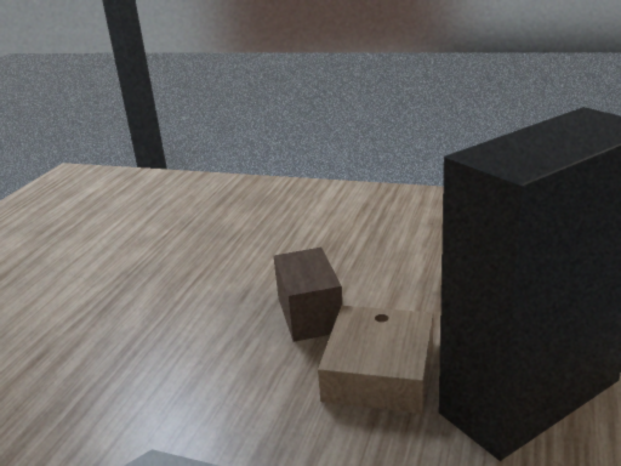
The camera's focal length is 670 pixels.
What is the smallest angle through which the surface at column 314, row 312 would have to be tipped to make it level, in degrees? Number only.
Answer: 90
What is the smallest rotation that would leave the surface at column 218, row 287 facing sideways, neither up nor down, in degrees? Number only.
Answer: 90
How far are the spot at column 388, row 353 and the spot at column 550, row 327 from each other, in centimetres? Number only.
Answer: 14.0
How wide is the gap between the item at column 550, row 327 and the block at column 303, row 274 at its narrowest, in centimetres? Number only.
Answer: 13.5
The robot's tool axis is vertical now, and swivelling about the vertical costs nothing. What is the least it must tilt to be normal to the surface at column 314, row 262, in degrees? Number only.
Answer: 0
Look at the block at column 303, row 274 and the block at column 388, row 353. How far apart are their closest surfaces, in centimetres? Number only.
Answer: 0.4
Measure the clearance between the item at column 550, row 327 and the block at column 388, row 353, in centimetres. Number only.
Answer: 1.2
